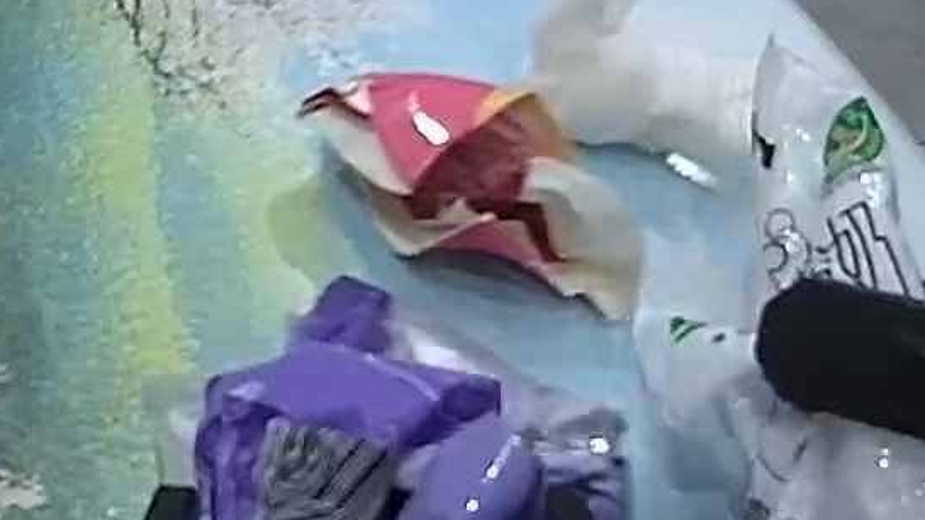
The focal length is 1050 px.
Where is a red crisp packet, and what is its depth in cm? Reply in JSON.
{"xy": [465, 165], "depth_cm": 19.1}
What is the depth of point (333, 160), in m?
0.223
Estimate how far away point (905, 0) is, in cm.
145.5
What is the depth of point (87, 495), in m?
0.159
